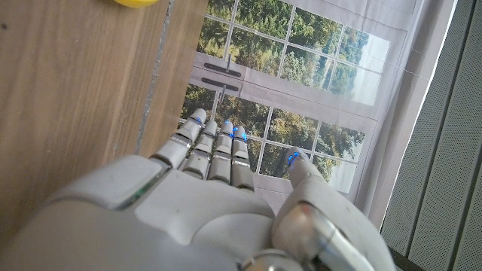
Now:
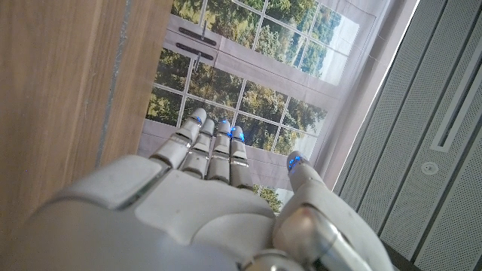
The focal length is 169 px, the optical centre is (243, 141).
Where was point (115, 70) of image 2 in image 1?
[146, 109]
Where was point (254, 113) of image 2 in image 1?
[283, 141]
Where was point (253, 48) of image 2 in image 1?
[278, 75]
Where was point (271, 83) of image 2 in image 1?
[299, 108]
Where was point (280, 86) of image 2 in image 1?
[309, 111]
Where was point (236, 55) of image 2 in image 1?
[261, 84]
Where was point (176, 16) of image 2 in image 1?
[202, 53]
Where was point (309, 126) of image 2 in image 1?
[345, 151]
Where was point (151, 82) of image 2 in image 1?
[177, 118]
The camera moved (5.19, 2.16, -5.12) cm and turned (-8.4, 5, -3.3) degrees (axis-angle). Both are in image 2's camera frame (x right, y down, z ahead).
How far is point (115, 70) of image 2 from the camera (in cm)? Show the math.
In image 1: (146, 109)
Lens distortion: small, but non-square pixels can throw off triangulation
Depth ~ 32.8 cm
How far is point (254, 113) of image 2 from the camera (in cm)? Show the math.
In image 1: (283, 141)
Lens distortion: small
Without the rotation = (283, 141) rotated by (8.4, -5, 3.3) degrees = (269, 118)
Disparity in x = 269 - 254 = 15 px
Pixels from centre = 269 - 243 = 26 px
Depth = (focal length * move right - pixels from centre * move ahead) / disparity = (169 * 5.19 - 26 * (-5.12)) / 15 = (877.11 - (-133.12)) / 15 = 1010.23 / 15 = 67.3 cm
